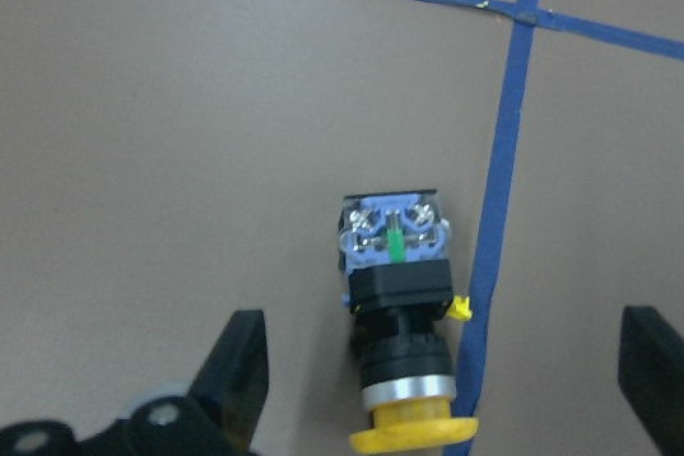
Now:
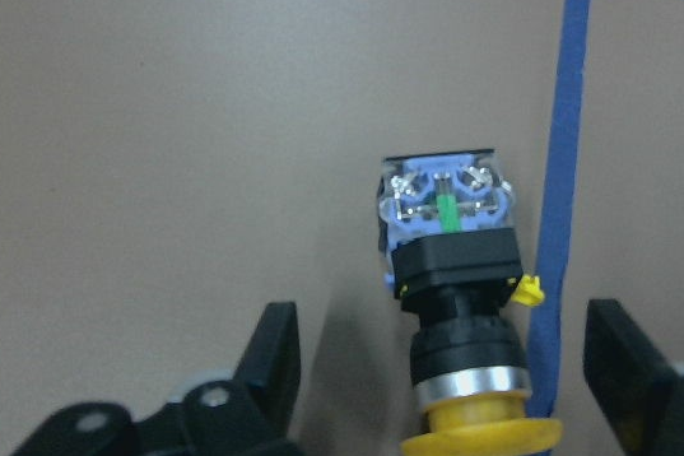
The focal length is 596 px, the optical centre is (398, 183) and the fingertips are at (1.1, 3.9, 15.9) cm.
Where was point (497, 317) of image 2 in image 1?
[431, 334]
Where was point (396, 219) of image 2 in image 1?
[353, 250]
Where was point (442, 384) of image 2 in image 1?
[384, 389]
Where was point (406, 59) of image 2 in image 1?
[368, 96]
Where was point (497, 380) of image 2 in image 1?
[428, 386]
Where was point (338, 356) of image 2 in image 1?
[300, 359]
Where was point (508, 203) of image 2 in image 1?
[446, 237]
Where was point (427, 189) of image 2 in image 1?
[379, 223]
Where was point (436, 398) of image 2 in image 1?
[378, 401]
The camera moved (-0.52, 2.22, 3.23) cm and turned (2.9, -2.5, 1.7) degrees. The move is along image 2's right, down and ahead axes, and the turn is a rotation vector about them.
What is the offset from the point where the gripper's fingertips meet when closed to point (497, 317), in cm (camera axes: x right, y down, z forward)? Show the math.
Match in image 1: (431, 334)
Lens distortion: small
Corrected for the turn = (431, 334) rotated by (-2.9, 2.5, -1.7) degrees = (463, 366)
Parallax in y = 366 − 317 = 49 px
Pixels from centre = 366 − 183 = 183 px
Depth = (focal length × move down − pixels from centre × move ahead) ÷ parallax = (596 × 2.22 − 183 × 3.23) ÷ 49 = (1323.12 − 591.09) ÷ 49 = 732.03 ÷ 49 = 14.9 cm
Right of the camera = (x − centre x) × depth ÷ focal length = (497 − 398) × 14.9 ÷ 596 = 2.5 cm
Down from the camera = (y − centre y) × depth ÷ focal length = (317 − 183) × 14.9 ÷ 596 = 3.4 cm
Offset = (right, down, depth) − fingertips = (2.5, 3.4, 14.9) − (1.1, 3.9, 15.9) = (1.4, -0.5, -1.0) cm
Between the fingers? yes
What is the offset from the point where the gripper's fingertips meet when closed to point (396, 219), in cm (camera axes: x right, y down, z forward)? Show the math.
Match in image 1: (353, 250)
Lens distortion: small
Corrected for the turn = (353, 250) rotated by (-2.9, 2.5, -1.7) degrees = (381, 281)
Parallax in y = 281 − 219 = 62 px
Pixels from centre = 281 − 183 = 98 px
Depth = (focal length × move down − pixels from centre × move ahead) ÷ parallax = (596 × 2.22 − 98 × 3.23) ÷ 62 = (1323.12 − 316.54) ÷ 62 = 1006.58 ÷ 62 = 16.2 cm
Right of the camera = (x − centre x) × depth ÷ focal length = (396 − 398) × 16.2 ÷ 596 = -0.1 cm
Down from the camera = (y − centre y) × depth ÷ focal length = (219 − 183) × 16.2 ÷ 596 = 1.0 cm
Offset = (right, down, depth) − fingertips = (-0.1, 1.0, 16.2) − (1.1, 3.9, 15.9) = (-1.2, -2.9, 0.3) cm
Between the fingers? no
